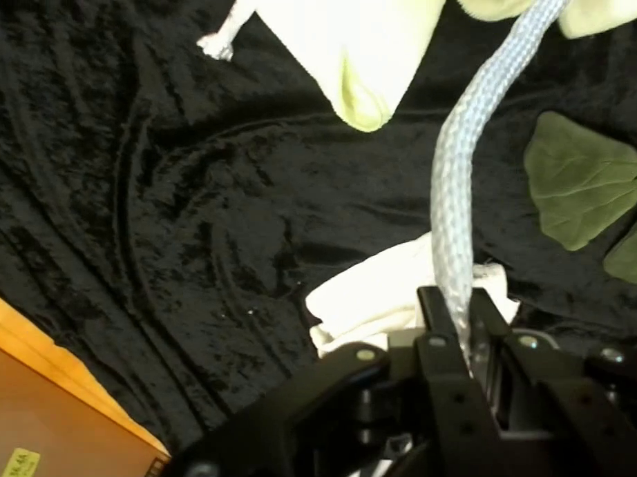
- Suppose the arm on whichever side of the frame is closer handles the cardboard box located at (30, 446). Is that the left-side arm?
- Yes.
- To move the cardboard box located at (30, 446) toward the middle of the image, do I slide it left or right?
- Right.
